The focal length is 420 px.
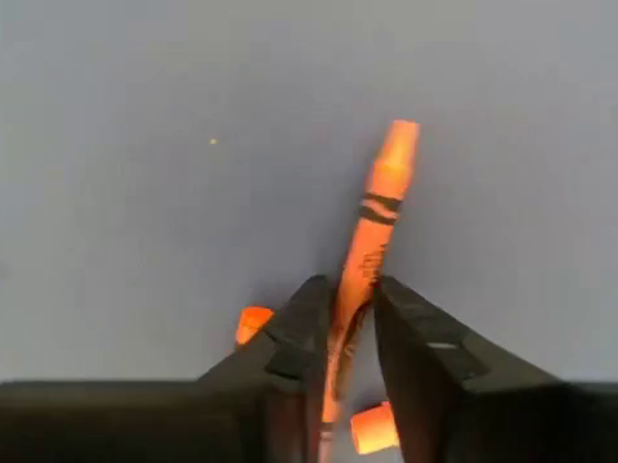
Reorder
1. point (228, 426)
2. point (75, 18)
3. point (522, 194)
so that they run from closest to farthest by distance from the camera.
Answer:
point (228, 426) < point (75, 18) < point (522, 194)

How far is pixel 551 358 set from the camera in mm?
120

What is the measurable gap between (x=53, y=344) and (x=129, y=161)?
4.8 cm

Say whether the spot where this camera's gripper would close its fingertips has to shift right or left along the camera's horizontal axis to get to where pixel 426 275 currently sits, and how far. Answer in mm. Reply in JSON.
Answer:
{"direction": "right", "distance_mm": 20}

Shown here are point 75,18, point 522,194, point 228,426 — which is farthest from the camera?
point 522,194

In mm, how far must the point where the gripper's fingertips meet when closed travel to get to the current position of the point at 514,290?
45

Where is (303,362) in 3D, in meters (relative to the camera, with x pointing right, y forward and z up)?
(-0.001, 0.064, -0.020)

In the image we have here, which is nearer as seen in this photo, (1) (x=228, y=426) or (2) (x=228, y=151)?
(1) (x=228, y=426)

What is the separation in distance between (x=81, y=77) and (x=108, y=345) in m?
0.06

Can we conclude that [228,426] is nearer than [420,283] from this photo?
Yes

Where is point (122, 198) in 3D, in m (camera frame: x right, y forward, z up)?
(-0.042, 0.093, 0.007)

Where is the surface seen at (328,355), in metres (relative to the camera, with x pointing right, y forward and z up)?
(0.005, 0.104, -0.031)

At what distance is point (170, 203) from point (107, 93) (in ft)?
0.09

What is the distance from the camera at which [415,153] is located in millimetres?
100

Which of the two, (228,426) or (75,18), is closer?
(228,426)

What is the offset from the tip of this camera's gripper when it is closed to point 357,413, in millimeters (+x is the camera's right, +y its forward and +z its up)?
(2, 4, -32)

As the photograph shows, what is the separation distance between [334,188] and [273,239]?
0.062 ft

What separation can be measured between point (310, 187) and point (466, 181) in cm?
3.9

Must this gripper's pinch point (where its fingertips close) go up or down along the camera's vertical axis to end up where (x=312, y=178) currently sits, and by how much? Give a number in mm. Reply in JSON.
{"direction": "up", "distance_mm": 30}

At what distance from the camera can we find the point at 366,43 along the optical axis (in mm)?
92

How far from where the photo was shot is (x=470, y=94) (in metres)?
0.10

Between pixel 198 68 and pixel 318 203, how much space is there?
0.130 feet

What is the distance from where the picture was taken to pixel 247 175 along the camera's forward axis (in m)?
0.10

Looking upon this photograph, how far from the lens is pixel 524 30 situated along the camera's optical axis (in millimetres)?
96

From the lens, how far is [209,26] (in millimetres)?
87

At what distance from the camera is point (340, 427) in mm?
115

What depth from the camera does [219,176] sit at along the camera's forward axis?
0.312ft
